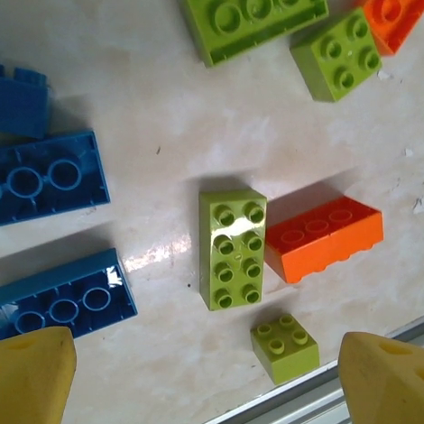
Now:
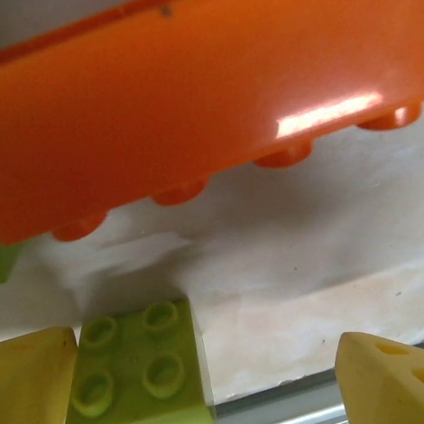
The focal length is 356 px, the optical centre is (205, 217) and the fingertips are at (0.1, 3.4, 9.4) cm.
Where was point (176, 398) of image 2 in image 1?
[307, 343]
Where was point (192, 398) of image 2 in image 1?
[313, 342]
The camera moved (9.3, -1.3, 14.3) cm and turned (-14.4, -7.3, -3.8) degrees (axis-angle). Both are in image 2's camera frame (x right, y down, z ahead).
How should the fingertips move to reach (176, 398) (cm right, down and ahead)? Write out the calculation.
Same point in image 1: (307, 343)
Lens distortion: small
Corrected for the turn = (307, 343) rotated by (14.4, 7.3, 3.8) degrees = (345, 260)
Shift in x = 345 - 176 = 169 px
Pixels from centre = 345 - 205 = 140 px
Depth = (focal length × move right - pixels from centre × move ahead) / shift = (356 × 9.3 - 140 × 14.3) / 169 = (3310.8 - 2002) / 169 = 1308.8 / 169 = 7.7 cm
Right of the camera = (x - centre x) × depth / focal length = (176 - 205) × 7.7 / 356 = -0.6 cm
Down from the camera = (y - centre y) × depth / focal length = (398 - 217) × 7.7 / 356 = 3.9 cm
Offset = (right, down, depth) - fingertips = (-0.6, 3.9, 7.7) - (0.1, 3.4, 9.4) = (-0.7, 0.5, -1.7) cm
Would the fingertips close on that exact spot? yes
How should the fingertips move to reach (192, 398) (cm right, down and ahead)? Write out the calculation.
Same point in image 1: (313, 342)
Lens distortion: small
Corrected for the turn = (313, 342) rotated by (14.4, 7.3, 3.8) degrees = (351, 259)
Shift in x = 351 - 192 = 159 px
Pixels from centre = 351 - 205 = 146 px
Depth = (focal length × move right - pixels from centre × move ahead) / shift = (356 × 9.3 - 146 × 14.3) / 159 = (3310.8 - 2087.8) / 159 = 1223 / 159 = 7.7 cm
Right of the camera = (x - centre x) × depth / focal length = (192 - 205) × 7.7 / 356 = -0.3 cm
Down from the camera = (y - centre y) × depth / focal length = (398 - 217) × 7.7 / 356 = 3.9 cm
Offset = (right, down, depth) - fingertips = (-0.3, 3.9, 7.7) - (0.1, 3.4, 9.4) = (-0.4, 0.5, -1.7) cm
Would the fingertips close on that exact spot? yes
